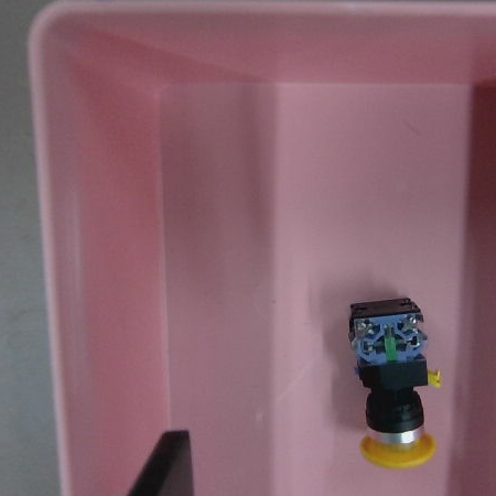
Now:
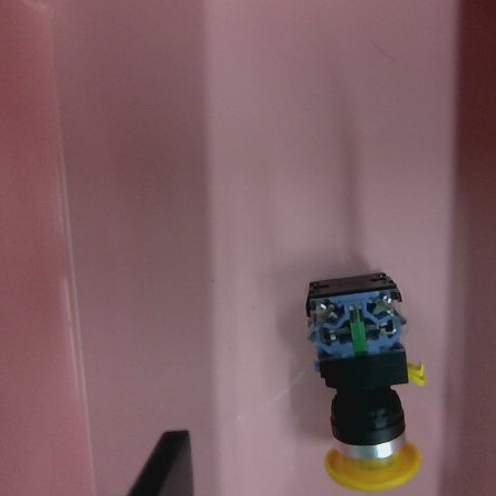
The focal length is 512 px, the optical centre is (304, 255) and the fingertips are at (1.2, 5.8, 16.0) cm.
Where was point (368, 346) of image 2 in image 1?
[397, 356]
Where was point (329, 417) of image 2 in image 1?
[364, 410]
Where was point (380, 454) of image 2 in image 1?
[404, 440]
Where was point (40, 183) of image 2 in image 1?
[148, 224]
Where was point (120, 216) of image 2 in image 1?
[205, 250]
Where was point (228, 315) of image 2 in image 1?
[285, 329]
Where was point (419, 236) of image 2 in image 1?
[437, 270]
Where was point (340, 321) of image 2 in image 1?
[376, 336]
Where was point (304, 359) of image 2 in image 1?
[344, 364]
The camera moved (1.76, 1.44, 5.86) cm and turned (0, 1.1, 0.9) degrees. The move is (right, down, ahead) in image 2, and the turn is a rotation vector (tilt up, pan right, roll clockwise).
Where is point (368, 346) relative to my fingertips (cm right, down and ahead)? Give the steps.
In image 1: (397, 356)
Lens distortion: small, but the parallax is too slight for a reliable depth
Depth ≈ 18.7 cm
Right of the camera = (x - centre x) × depth / focal length = (368 - 304) × 18.7 / 512 = 2.3 cm
Down from the camera = (y - centre y) × depth / focal length = (346 - 255) × 18.7 / 512 = 3.3 cm
Offset = (right, down, depth) - fingertips = (2.3, 3.3, 18.7) - (1.2, 5.8, 16.0) = (1.1, -2.5, 2.7) cm
Between the fingers? no
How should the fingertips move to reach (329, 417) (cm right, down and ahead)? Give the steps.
In image 1: (364, 410)
Lens distortion: small, but the parallax is too slight for a reliable depth
Depth ≈ 22.5 cm
Right of the camera = (x - centre x) × depth / focal length = (329 - 304) × 22.5 / 512 = 1.1 cm
Down from the camera = (y - centre y) × depth / focal length = (417 - 255) × 22.5 / 512 = 7.1 cm
Offset = (right, down, depth) - fingertips = (1.1, 7.1, 22.5) - (1.2, 5.8, 16.0) = (-0.1, 1.3, 6.5) cm
Between the fingers? no
